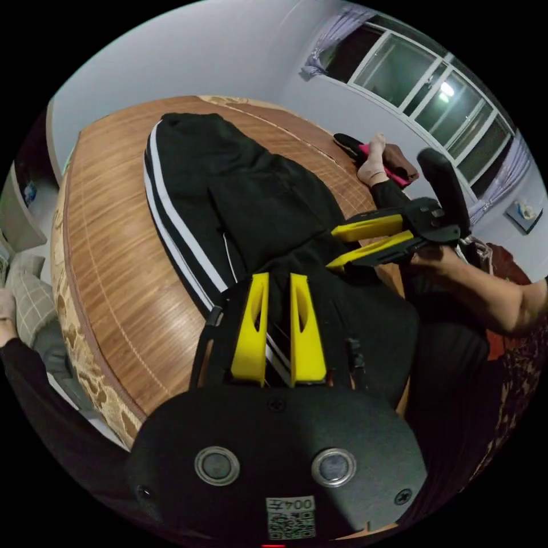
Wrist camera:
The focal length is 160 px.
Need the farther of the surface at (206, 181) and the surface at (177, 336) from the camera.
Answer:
surface at (206, 181)
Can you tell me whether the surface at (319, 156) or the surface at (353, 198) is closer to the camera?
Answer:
surface at (353, 198)
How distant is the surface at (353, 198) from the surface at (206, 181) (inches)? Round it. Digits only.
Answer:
16
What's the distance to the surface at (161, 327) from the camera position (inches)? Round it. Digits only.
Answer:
5
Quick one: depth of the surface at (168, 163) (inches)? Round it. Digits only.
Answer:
7
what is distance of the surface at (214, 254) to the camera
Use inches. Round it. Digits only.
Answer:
7
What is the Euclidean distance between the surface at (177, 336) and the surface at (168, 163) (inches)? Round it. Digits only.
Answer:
10
